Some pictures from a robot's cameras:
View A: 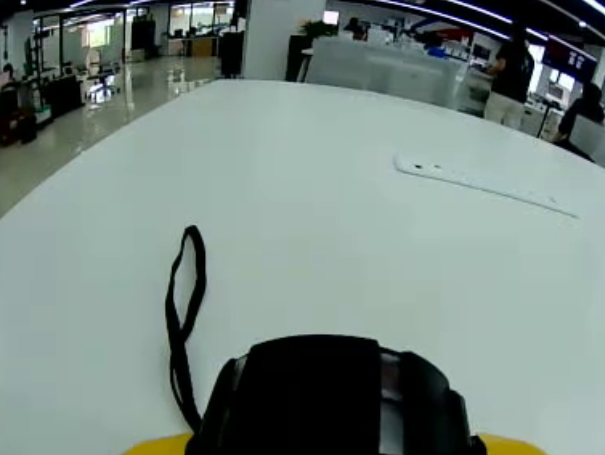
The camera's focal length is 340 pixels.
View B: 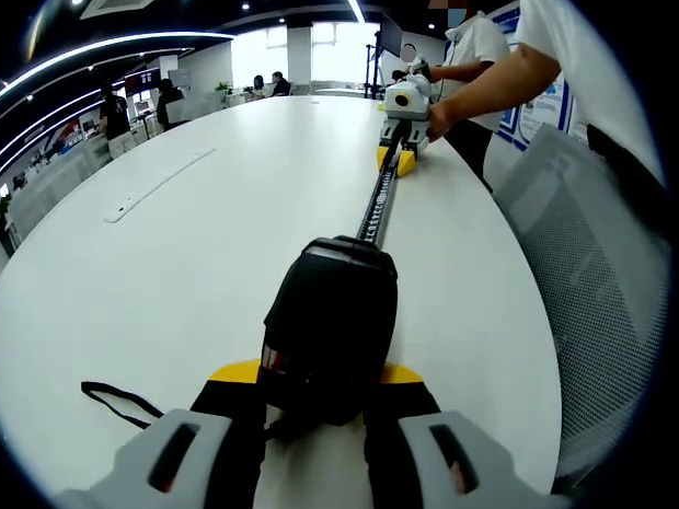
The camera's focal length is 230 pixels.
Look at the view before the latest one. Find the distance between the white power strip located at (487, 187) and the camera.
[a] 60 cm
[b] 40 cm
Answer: [b]
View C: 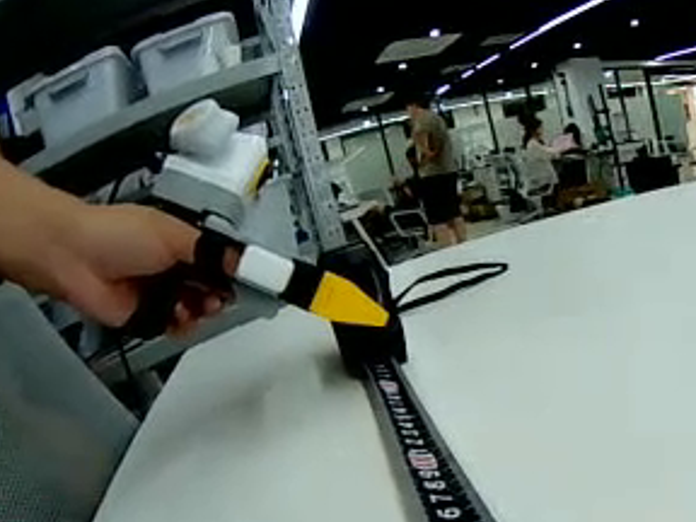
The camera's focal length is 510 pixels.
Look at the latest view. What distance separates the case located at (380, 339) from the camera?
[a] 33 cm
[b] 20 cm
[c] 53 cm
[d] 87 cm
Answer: [a]
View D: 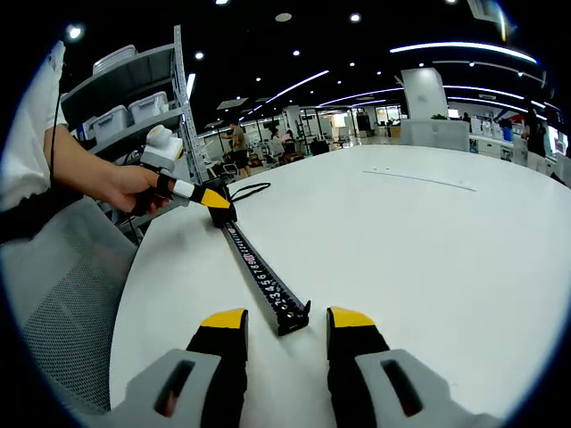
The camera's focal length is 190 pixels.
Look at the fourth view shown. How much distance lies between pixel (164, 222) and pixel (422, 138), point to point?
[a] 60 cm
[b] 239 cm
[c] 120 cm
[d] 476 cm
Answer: [c]
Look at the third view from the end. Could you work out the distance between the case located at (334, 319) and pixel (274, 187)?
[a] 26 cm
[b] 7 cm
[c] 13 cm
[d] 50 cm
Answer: [a]
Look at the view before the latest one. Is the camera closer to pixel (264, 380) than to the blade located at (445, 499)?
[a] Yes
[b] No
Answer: [b]
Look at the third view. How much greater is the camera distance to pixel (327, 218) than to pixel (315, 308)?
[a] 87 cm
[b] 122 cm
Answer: [a]
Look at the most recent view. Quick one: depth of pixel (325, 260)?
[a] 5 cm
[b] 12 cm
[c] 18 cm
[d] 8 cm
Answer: [c]
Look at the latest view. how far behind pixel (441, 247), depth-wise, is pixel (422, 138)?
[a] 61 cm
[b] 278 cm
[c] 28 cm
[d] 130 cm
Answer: [a]
